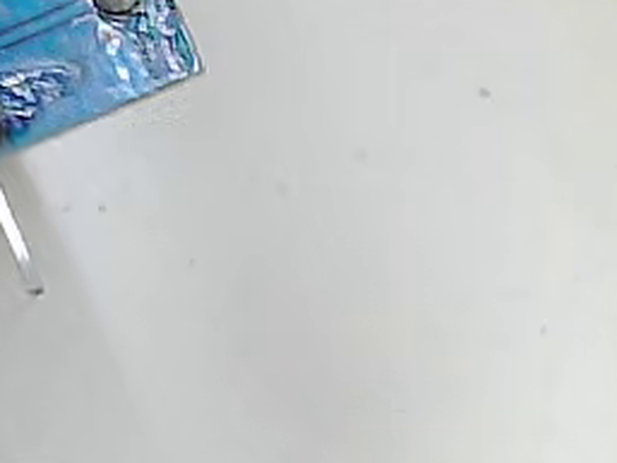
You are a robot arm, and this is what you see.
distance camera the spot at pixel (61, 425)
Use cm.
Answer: 21.9 cm.
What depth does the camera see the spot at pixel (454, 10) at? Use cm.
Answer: It's 23.2 cm away.
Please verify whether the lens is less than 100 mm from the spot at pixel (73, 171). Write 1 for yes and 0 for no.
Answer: 0
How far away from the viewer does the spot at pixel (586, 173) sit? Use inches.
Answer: It's 9.3 in away.
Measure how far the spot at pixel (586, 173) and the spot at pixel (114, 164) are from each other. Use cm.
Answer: Approximately 6.8 cm.
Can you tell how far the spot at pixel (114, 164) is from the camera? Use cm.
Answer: That's 21.9 cm.
